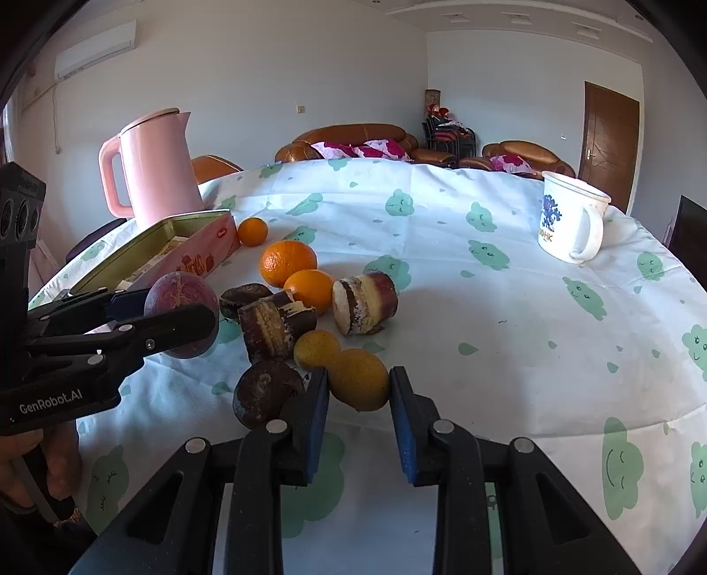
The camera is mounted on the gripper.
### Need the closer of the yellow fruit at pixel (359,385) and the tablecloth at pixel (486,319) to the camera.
The yellow fruit

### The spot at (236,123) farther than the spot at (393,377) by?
74 inches

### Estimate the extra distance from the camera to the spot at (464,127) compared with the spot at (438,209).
116 inches

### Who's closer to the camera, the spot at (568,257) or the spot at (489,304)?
The spot at (489,304)

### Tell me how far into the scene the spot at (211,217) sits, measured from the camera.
12 inches

